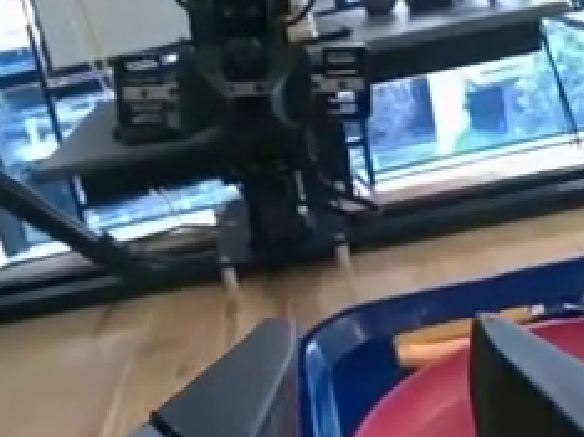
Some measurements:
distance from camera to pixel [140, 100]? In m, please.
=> Around 0.585 meters.
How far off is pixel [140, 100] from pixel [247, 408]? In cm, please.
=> Around 53.0 centimeters.
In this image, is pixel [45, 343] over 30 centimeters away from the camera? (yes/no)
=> Yes.
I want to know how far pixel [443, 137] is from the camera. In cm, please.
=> Around 316.8 centimeters.
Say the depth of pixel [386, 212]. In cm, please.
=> Around 81.2 centimeters.
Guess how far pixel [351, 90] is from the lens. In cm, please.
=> Around 59.6 centimeters.
